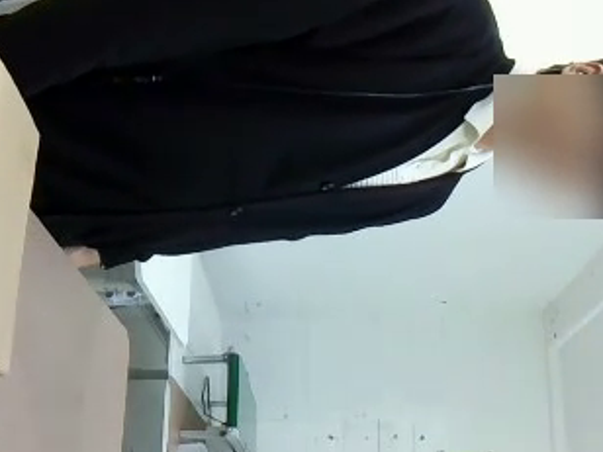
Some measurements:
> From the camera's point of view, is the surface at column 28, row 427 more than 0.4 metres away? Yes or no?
Yes.
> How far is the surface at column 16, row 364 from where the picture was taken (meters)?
About 0.77 metres.
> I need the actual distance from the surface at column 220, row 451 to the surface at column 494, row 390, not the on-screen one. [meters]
About 1.86 metres.
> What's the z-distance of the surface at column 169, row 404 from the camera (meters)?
About 2.12 metres.
